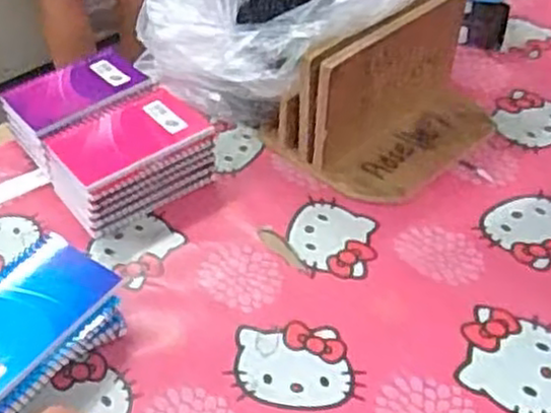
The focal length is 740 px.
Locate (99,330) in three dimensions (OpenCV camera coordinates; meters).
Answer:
(-0.132, 0.093, 0.547)

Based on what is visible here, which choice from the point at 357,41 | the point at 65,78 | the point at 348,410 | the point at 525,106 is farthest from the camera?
the point at 525,106

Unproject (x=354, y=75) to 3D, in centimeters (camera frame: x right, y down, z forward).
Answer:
(6.4, -11.2, 64.9)

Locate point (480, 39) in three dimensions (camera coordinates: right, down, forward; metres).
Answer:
(0.222, -0.189, 0.874)

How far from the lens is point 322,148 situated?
2.288 ft

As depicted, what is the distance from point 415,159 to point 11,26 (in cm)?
144.2

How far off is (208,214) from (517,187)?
0.894 feet

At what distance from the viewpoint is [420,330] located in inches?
23.06

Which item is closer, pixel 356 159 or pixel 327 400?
pixel 327 400

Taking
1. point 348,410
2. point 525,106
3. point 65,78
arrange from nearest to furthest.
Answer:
point 348,410
point 65,78
point 525,106

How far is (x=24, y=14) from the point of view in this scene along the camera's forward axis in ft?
5.913

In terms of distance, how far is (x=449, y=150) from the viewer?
72.3 centimetres

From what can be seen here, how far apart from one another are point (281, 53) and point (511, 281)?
0.853ft

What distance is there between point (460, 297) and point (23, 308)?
334 millimetres

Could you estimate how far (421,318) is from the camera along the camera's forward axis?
1.953 ft

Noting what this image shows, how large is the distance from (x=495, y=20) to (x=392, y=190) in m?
0.287

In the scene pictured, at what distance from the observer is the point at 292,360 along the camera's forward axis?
0.565 meters

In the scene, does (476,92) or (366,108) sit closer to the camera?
(366,108)

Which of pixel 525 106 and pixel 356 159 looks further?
pixel 525 106

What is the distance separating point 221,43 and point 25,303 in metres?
0.287

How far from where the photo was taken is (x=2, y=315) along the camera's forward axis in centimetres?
53.2

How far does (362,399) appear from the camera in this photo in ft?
1.796

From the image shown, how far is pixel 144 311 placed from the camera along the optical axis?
58.9cm
